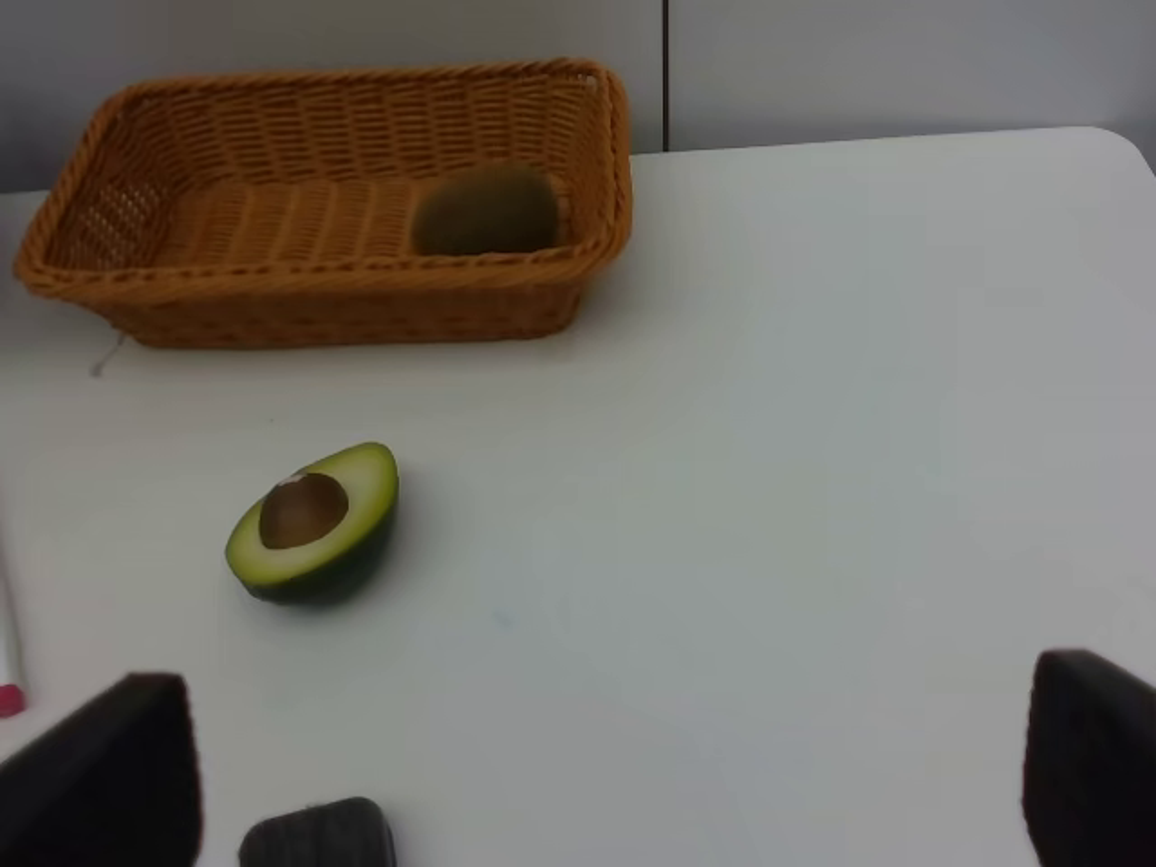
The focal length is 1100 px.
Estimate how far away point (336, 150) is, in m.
0.648
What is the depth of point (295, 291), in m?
0.492
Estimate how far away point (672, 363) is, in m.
0.542
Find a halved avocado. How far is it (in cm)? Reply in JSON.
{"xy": [311, 522], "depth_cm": 43.7}
